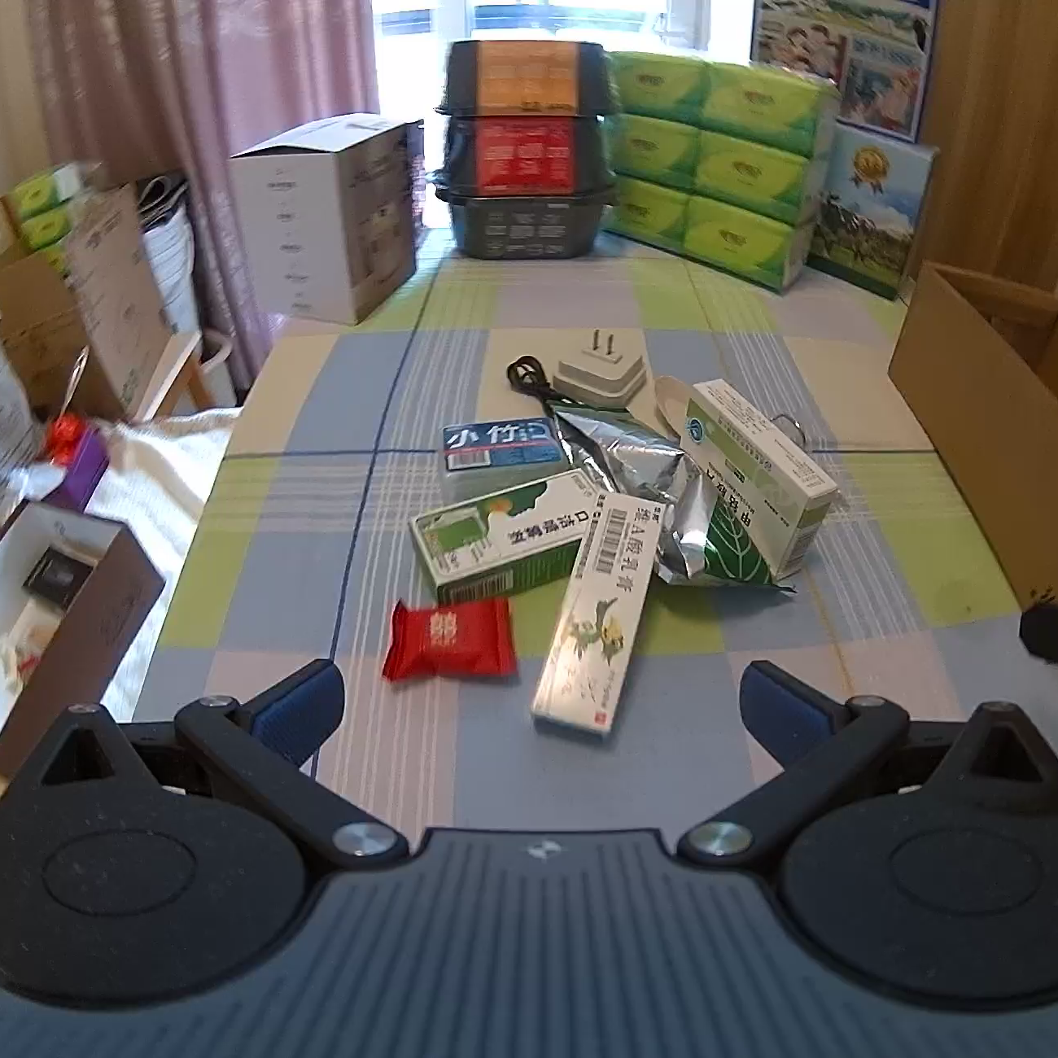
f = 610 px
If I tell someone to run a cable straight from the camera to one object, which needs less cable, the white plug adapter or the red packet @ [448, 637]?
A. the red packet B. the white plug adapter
A
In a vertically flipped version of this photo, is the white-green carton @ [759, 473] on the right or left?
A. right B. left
A
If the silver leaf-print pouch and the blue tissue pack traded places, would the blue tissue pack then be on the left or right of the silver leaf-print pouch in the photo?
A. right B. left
A
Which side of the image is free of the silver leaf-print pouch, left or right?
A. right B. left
B
